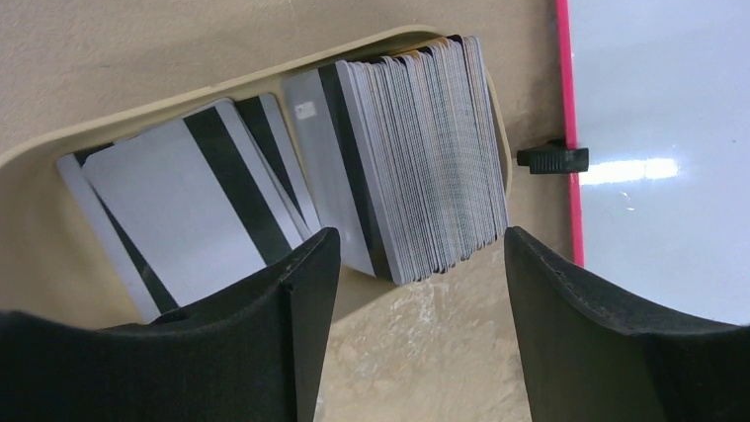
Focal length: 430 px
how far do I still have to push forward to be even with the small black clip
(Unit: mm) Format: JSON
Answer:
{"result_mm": 78}
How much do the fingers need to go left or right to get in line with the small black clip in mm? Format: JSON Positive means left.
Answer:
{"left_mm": -69}
